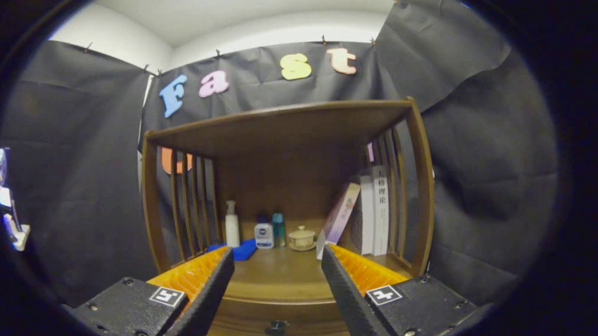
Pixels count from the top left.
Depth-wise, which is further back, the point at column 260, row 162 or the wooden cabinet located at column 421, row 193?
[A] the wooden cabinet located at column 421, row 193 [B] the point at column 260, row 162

B

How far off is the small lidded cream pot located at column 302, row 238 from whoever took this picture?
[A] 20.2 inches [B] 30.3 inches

A

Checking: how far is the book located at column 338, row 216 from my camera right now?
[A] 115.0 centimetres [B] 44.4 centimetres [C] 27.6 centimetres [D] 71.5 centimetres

B

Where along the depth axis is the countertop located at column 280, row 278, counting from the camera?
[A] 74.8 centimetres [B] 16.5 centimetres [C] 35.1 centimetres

C

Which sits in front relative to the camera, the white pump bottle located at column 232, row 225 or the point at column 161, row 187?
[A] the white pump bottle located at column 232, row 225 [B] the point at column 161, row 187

A

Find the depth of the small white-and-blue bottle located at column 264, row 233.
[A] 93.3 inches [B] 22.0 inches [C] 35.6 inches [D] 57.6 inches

B

